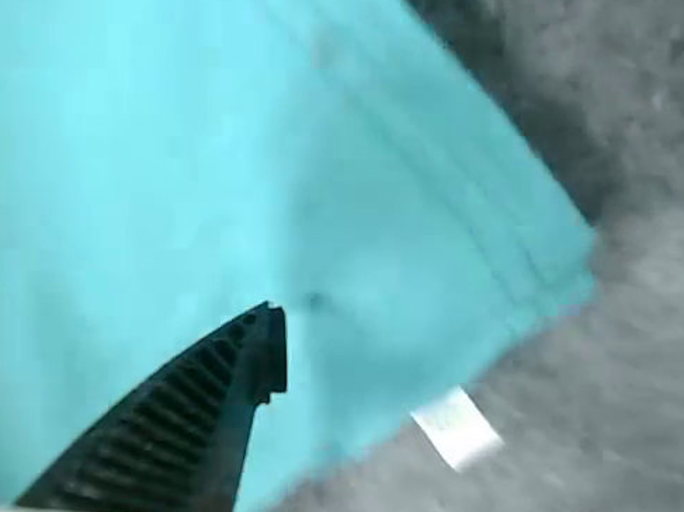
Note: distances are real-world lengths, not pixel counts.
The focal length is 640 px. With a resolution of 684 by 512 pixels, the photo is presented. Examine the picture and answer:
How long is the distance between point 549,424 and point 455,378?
0.028 metres

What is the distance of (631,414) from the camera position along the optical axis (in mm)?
149

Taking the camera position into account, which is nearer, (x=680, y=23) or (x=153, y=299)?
(x=680, y=23)

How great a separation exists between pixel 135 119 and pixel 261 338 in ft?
0.192

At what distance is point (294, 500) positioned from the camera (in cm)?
17.4

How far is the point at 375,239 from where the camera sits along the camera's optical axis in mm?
136

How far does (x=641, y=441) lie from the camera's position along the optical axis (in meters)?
0.151

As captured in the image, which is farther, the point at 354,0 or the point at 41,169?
the point at 41,169

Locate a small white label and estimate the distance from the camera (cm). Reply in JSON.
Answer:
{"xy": [458, 429], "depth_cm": 15.8}

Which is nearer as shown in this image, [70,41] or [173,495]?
[173,495]

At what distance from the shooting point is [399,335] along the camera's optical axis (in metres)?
0.142

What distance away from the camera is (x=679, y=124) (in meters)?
0.127

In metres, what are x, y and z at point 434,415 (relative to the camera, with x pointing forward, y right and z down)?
(0.158, 0.023, 0.039)

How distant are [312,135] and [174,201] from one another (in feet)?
0.119

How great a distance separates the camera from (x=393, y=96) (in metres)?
0.126

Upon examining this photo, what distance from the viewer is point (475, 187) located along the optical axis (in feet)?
0.426

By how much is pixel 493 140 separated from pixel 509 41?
2.0 centimetres

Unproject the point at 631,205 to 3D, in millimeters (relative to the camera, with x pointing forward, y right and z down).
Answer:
(134, 60, -11)
